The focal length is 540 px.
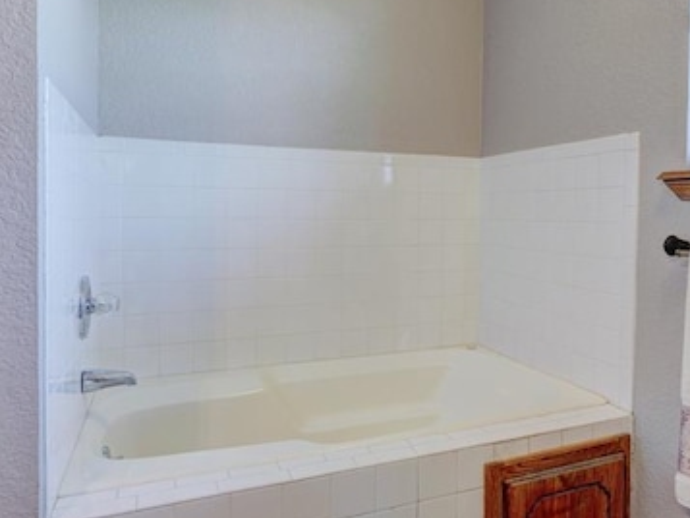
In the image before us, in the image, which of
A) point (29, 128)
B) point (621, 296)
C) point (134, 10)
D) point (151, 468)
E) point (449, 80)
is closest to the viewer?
point (29, 128)

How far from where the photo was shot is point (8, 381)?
46.4 inches

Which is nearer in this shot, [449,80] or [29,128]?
[29,128]

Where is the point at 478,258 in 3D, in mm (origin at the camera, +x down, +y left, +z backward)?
(-8, -672, -2581)

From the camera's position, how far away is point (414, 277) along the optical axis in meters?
2.49

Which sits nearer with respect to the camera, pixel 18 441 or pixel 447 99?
pixel 18 441

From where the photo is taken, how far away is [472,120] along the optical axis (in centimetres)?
252

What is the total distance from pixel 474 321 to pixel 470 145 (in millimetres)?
866

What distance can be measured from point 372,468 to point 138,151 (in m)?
1.46

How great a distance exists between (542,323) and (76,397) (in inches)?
64.0

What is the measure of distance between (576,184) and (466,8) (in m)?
1.12

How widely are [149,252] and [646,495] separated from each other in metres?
1.95

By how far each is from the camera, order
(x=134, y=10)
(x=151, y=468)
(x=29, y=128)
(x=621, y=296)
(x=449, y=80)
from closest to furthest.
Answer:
1. (x=29, y=128)
2. (x=151, y=468)
3. (x=621, y=296)
4. (x=134, y=10)
5. (x=449, y=80)

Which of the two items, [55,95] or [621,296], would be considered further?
[621,296]

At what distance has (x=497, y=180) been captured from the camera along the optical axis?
241cm

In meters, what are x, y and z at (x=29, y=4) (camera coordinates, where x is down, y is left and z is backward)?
(-0.50, 0.61, -1.12)

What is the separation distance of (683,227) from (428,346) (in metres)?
1.33

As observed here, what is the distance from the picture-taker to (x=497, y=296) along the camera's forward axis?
2.44 metres

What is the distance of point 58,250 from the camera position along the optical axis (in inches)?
53.9

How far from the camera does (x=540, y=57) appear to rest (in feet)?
6.79

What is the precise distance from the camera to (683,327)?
58.3 inches

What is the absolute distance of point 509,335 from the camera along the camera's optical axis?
2347 mm

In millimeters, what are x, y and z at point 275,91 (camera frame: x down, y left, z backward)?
(-701, 273, -2251)
